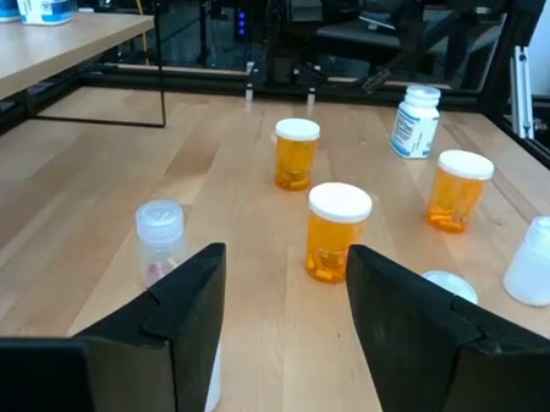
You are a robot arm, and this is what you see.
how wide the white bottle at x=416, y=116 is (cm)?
4.9 centimeters
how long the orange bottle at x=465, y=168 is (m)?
0.076 meters
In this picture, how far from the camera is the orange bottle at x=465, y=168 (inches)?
13.5 inches
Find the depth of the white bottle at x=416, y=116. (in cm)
48.7 centimeters
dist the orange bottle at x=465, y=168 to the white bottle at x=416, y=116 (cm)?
16.2 centimeters
